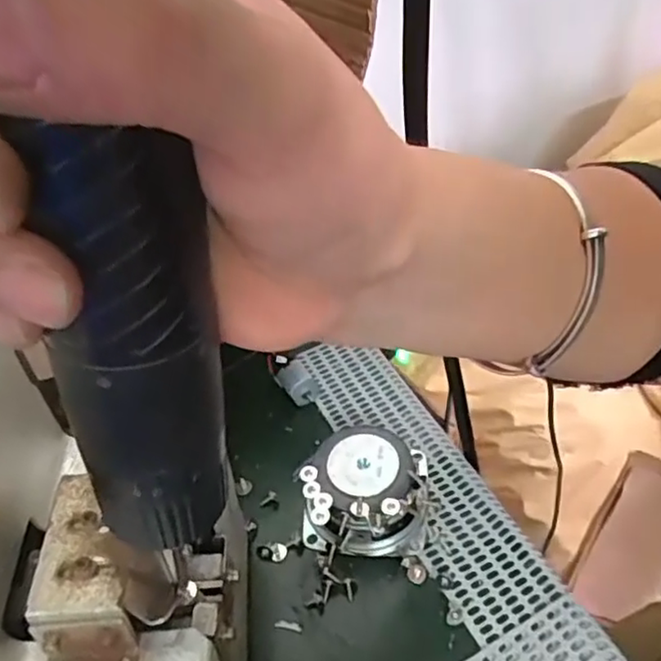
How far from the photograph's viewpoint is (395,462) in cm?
28.0

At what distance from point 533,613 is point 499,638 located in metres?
0.02

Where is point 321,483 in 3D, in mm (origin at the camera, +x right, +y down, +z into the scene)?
(-4, 65, 279)

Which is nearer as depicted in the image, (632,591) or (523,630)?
(523,630)

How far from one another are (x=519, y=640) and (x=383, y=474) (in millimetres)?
81

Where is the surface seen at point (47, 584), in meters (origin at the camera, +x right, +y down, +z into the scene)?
(-0.076, 0.068, 0.174)

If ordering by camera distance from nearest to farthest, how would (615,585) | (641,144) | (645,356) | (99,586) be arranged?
(99,586) → (645,356) → (641,144) → (615,585)

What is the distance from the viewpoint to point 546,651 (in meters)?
0.25

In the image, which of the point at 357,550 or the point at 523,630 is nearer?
the point at 523,630

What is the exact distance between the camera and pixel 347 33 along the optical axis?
16.95 inches

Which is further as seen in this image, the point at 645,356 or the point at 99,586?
the point at 645,356

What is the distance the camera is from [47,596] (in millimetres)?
172

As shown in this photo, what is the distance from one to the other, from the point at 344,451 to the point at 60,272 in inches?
7.85

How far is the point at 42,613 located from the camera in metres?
0.17

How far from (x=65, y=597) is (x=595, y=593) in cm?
90.1

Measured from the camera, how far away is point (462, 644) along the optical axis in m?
0.25

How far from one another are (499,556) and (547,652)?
40 millimetres

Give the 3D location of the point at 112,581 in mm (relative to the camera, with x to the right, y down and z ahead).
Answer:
(-59, 67, 175)

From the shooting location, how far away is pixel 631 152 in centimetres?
74.7

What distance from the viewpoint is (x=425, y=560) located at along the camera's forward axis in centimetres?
27.8

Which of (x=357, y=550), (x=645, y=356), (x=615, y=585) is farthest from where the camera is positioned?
(x=615, y=585)

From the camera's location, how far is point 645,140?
735 mm

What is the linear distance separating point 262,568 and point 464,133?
1.22 metres
